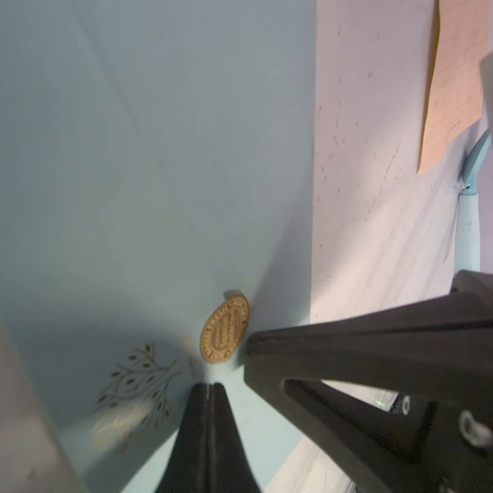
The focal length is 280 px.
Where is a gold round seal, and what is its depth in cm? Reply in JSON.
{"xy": [224, 331], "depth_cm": 10.3}
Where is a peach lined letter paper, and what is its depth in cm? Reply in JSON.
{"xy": [453, 76], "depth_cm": 21.6}
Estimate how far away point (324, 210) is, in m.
0.131
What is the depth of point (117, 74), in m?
0.059
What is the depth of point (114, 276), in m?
0.069
